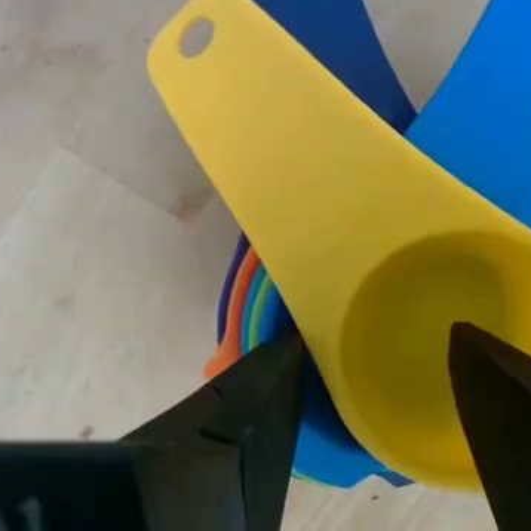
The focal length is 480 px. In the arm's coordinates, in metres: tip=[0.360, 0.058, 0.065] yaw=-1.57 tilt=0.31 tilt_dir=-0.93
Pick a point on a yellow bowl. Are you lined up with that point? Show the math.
Yellow bowl: pixel (404, 353)
Going straight down, the gripper lands at: (380, 352)
Error right in the image ≈ 0.004 m
Error up in the image ≈ 0.001 m
Image right, in the arm's axes = (cos(yaw), sin(yaw)) = (cos(-1.57), sin(-1.57)) = (0.001, -1.000)
Image up, in the arm's axes = (-sin(yaw), cos(yaw)) = (1.000, 0.001)
Move = error right × image right + error up × image up = 0.004 × (0.001, -1.000) + 0.001 × (1.000, 0.001) = (0.001, -0.004) m
Goal = tip + move = (0.360, 0.058) + (0.001, -0.004) = (0.361, 0.054) m
Length of the move = √(0.001² + (-0.004)²) = 0.004 m
Lined up (within 0.02 m)? 0.004 < 0.02, so yes
